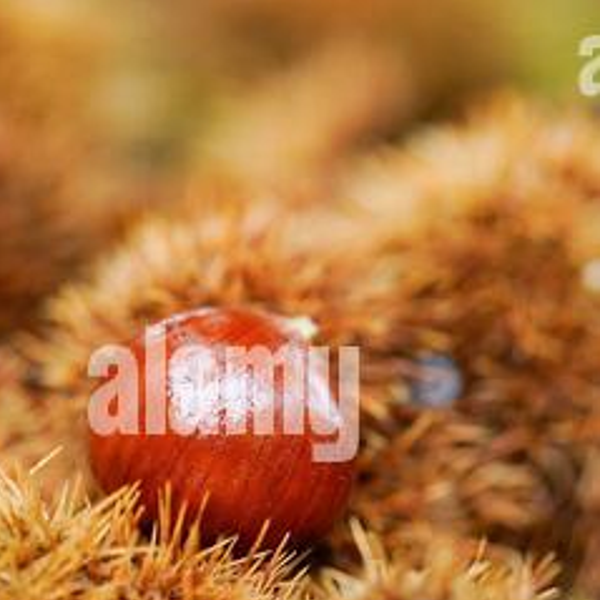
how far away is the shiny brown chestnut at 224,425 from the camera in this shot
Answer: Somewhere near 9.1 in.
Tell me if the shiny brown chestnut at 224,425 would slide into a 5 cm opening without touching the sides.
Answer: Yep
